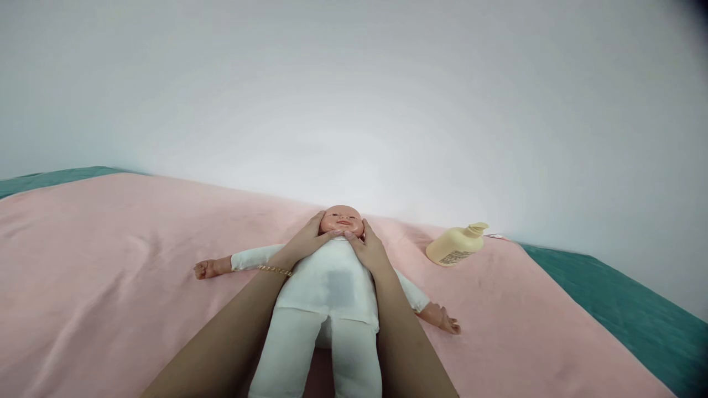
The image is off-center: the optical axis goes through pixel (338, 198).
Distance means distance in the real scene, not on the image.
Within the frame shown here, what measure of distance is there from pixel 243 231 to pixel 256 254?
0.418ft

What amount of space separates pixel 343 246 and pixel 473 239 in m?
0.274

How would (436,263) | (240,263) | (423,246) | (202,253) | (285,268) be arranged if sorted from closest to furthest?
(285,268) < (240,263) < (202,253) < (436,263) < (423,246)

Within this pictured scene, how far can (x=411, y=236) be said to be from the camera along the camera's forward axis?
0.506m

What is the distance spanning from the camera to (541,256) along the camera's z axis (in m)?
0.566

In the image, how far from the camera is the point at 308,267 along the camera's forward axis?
0.979 ft

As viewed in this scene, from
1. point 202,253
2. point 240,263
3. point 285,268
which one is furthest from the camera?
point 202,253

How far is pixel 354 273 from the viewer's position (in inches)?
11.78

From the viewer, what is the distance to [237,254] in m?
0.322

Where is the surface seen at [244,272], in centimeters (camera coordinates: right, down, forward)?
(-18.0, 18.7, 33.3)

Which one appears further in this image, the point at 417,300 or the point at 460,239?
the point at 460,239

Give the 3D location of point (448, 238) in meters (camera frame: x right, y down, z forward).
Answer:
(0.243, 0.120, 0.387)

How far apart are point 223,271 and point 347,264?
22.0 cm

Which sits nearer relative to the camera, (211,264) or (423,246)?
(211,264)

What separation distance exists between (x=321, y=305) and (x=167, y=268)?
29.6 cm

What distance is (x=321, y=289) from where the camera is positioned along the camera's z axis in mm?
264

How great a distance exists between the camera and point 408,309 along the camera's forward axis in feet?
0.878

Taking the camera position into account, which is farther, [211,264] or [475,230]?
[475,230]

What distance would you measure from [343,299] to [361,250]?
10.5 centimetres

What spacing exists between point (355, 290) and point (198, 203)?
0.511m

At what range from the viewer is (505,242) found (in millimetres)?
602

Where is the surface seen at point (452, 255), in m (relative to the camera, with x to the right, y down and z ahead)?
(0.256, 0.169, 0.391)

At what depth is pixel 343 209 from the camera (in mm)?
421
